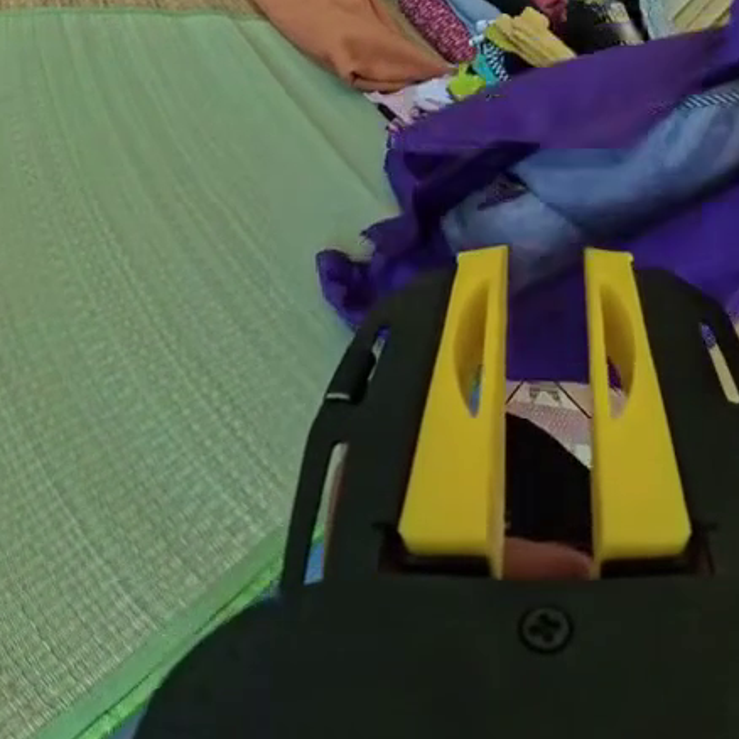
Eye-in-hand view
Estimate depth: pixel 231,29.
79.2 cm
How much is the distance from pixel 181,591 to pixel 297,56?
93.0 cm
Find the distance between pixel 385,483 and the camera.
7.8 cm
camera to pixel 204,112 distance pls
63.6 cm
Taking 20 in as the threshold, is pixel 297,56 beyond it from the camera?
Yep
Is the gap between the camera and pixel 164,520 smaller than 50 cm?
Yep
